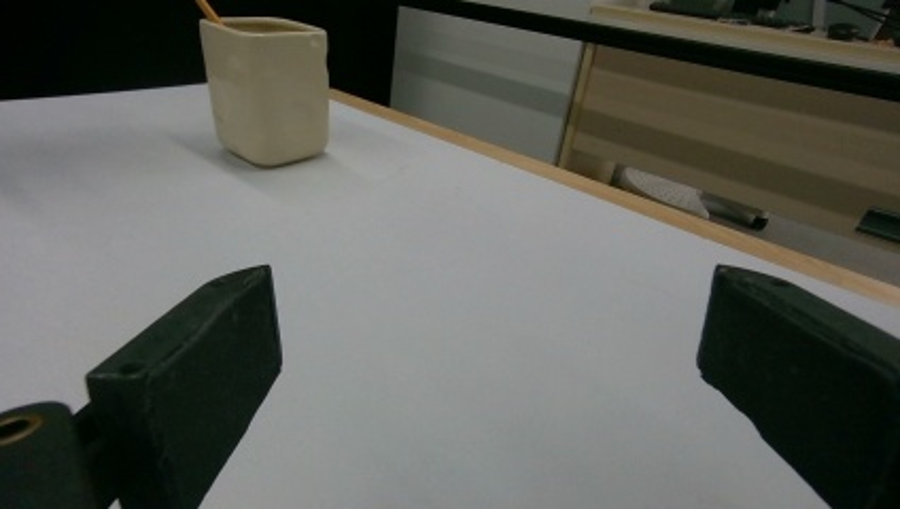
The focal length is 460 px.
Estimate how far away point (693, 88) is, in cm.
124.6
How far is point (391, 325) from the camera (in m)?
0.243
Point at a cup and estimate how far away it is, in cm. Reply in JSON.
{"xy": [264, 51], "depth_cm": 34.3}
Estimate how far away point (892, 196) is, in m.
1.078
